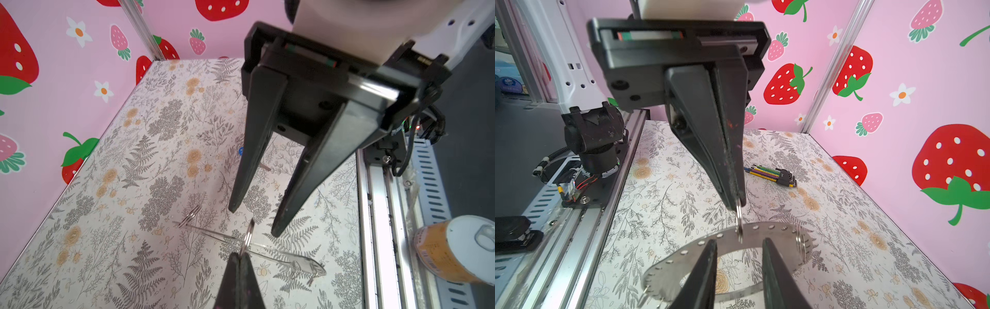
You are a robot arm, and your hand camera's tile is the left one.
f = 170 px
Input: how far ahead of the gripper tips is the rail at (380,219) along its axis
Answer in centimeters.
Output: 16.7
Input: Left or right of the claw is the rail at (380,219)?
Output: right
